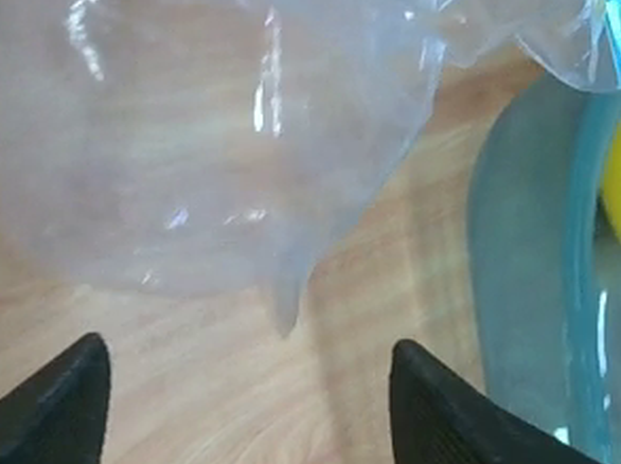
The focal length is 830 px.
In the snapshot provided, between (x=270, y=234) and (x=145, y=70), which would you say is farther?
(x=270, y=234)

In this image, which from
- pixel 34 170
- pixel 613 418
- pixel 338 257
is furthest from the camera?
pixel 613 418

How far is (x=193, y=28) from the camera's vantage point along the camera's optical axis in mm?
228

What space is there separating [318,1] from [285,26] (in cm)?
1.3

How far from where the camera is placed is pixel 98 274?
0.22 m

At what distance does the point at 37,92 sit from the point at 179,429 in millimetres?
102

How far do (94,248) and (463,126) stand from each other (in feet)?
0.43

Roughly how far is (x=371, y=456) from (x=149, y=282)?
0.10 metres

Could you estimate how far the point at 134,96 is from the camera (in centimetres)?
22.0

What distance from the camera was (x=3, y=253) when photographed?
0.20m

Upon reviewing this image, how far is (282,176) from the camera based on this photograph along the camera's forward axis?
0.810 feet

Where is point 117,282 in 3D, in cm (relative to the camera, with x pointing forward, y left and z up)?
(22.2, 5.3, -1.4)

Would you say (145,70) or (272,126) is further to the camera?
(272,126)

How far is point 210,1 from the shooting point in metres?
0.23

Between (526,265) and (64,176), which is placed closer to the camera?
(64,176)

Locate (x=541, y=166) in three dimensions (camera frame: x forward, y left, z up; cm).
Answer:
(30.0, -8.1, 2.3)

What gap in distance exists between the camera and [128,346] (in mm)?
225

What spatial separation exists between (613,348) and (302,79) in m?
0.17

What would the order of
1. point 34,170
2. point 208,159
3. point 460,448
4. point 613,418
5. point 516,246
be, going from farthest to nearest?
1. point 613,418
2. point 516,246
3. point 208,159
4. point 34,170
5. point 460,448

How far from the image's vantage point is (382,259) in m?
0.27

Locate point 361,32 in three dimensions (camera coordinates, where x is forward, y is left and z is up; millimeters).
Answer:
(255, -15, 61)

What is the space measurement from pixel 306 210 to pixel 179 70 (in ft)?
0.19

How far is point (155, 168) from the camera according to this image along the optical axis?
0.23m
